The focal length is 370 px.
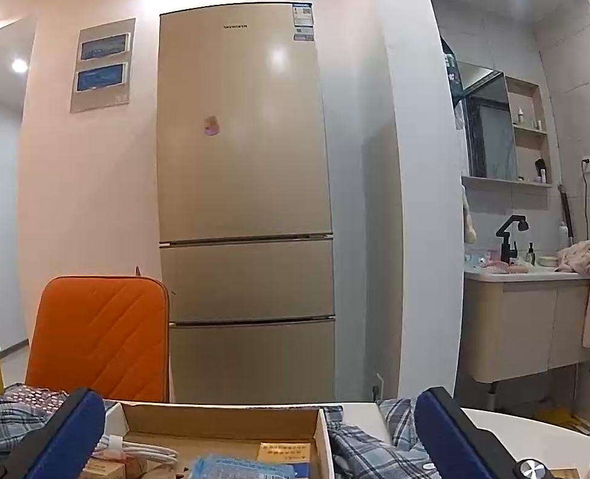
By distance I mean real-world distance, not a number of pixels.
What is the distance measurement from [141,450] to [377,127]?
1.373 metres

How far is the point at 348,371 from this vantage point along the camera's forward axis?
1649 mm

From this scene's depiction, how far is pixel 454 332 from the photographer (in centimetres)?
122.3

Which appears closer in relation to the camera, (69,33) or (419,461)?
(419,461)

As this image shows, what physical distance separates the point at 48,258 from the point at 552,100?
9.396 feet

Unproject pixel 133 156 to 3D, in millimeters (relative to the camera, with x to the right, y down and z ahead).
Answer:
(-723, -391, 1558)

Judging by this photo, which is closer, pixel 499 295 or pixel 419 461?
pixel 419 461

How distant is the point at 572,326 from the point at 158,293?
162.3 cm

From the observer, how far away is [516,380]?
5.488ft

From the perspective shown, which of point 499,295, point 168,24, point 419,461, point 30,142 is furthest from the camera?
point 30,142

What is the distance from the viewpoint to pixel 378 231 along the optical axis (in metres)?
1.481

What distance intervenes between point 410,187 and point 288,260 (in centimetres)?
48.8

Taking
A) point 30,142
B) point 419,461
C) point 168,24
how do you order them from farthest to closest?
point 30,142 → point 168,24 → point 419,461

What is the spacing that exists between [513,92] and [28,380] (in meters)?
2.345

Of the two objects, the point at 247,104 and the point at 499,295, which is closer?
the point at 247,104

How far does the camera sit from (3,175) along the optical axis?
2.591 m

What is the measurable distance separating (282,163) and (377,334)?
80.8 cm

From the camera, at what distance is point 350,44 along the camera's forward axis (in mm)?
1636

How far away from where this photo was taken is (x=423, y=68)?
1218mm

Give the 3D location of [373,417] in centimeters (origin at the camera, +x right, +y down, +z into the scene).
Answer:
(11.0, 23.3, 44.8)

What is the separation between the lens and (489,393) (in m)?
1.580

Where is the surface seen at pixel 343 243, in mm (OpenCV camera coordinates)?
(215, 14, 1642)

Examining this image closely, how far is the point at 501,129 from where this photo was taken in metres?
1.670
